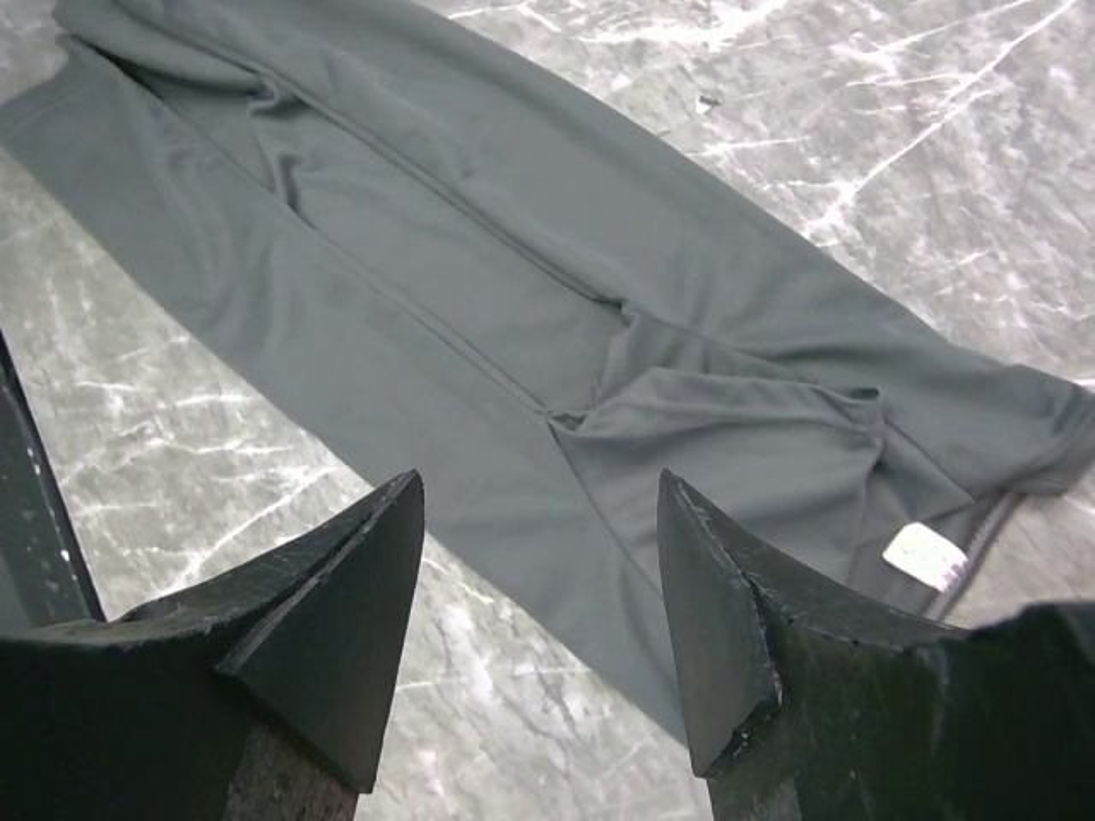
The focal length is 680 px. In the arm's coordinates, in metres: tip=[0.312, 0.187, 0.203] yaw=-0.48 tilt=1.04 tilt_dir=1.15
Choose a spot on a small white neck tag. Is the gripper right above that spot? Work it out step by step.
Small white neck tag: at (917, 551)
Where the gripper would land: (590, 505)
Gap right in the picture ~ 0.153 m
Gap up in the picture ~ -0.022 m
Picture right, in the arm's axes = (cos(yaw), sin(yaw)) = (cos(-0.48), sin(-0.48)) = (0.887, -0.462)
Picture up, in the arm's axes = (-sin(yaw), cos(yaw)) = (0.462, 0.887)
Move = gap right * picture right + gap up * picture up = 0.153 * (0.887, -0.462) + (-0.022) * (0.462, 0.887) = (0.126, -0.090) m
Goal = tip + move = (0.312, 0.187) + (0.126, -0.090) = (0.438, 0.097) m
Length of the move = sqrt(0.126**2 + (-0.090)**2) = 0.155 m
Lined up (within 0.02 m)? 0.155 >= 0.02, so no
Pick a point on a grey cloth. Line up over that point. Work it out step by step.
Grey cloth: at (462, 269)
Where the gripper would land: (590, 505)
Gap right in the picture ~ -0.068 m
Gap up in the picture ~ 0.124 m
Picture right, in the arm's axes = (cos(yaw), sin(yaw)) = (cos(-0.48), sin(-0.48)) = (0.887, -0.462)
Picture up, in the arm's axes = (-sin(yaw), cos(yaw)) = (0.462, 0.887)
Move = gap right * picture right + gap up * picture up = -0.068 * (0.887, -0.462) + 0.124 * (0.462, 0.887) = (-0.003, 0.141) m
Goal = tip + move = (0.312, 0.187) + (-0.003, 0.141) = (0.309, 0.328) m
Length of the move = sqrt((-0.003)**2 + 0.141**2) = 0.141 m
Lined up before the move (within 0.02 m)? 0.141 >= 0.02, so no
